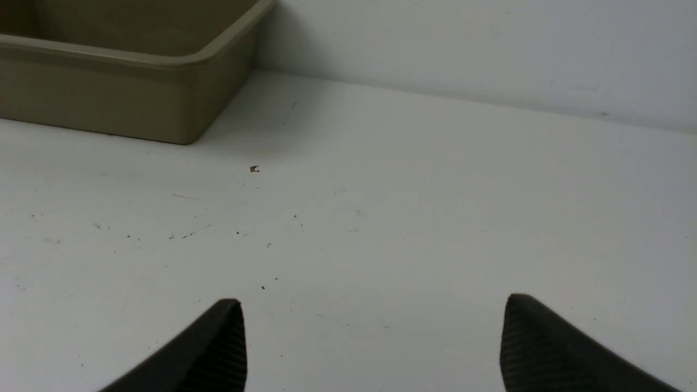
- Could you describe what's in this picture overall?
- A mostly bare white surface is marked with small dark specks and scuffs, with a pale wall or panel behind it. Part of an olive-brown, open-topped container with rounded corners sits at the upper left. Two black gripper fingertips reach in from the bottom edge.
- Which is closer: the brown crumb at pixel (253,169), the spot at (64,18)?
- the brown crumb at pixel (253,169)
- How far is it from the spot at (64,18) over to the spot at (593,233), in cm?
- 60.2 cm
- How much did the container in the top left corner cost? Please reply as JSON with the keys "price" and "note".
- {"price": null, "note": "The photo doesn't show what the container cost, so I can't tell."}
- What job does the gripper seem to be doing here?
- It isn't clear, as the open gripper is just hovering over a mostly empty white surface without holding anything.
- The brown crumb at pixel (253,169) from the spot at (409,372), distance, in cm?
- 22.6 cm
